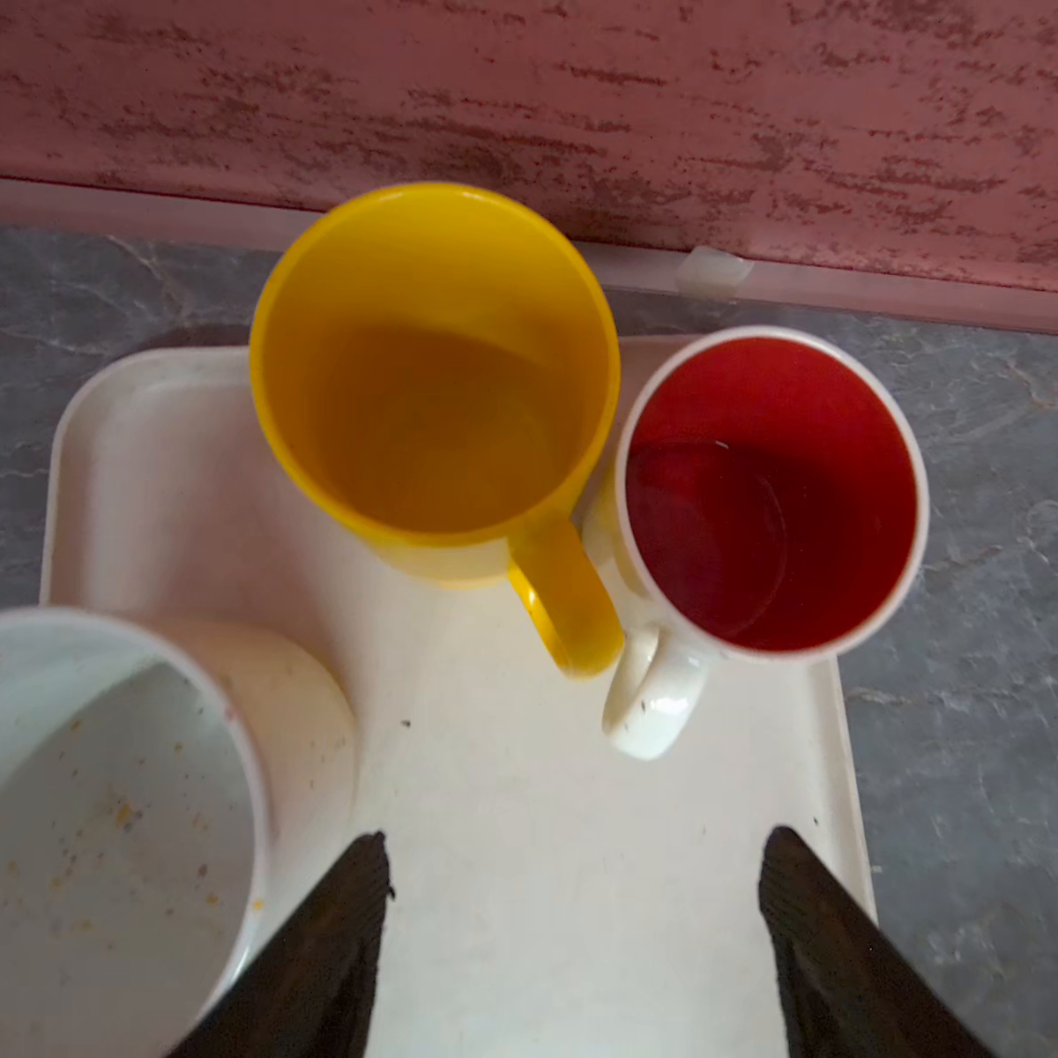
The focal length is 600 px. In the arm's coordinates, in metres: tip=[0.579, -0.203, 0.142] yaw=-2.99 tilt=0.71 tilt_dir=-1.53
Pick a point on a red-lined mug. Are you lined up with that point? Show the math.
Red-lined mug: at (760, 509)
Spot straight below the gripper: (534, 763)
Error right in the image ≈ 0.084 m
Error up in the image ≈ 0.086 m
Image right, in the arm's axes = (cos(yaw), sin(yaw)) = (cos(-2.99), sin(-2.99)) = (-0.989, -0.151)
Image up, in the arm's axes = (-sin(yaw), cos(yaw)) = (0.151, -0.989)
Move = error right × image right + error up × image up = 0.084 × (-0.989, -0.151) + 0.086 × (0.151, -0.989) = (-0.070, -0.098) m
Goal = tip + move = (0.579, -0.203) + (-0.070, -0.098) = (0.509, -0.301) m
Length of the move = √((-0.070)² + (-0.098)²) = 0.120 m
Lined up (within 0.02 m)? 0.120 ≥ 0.02, so no
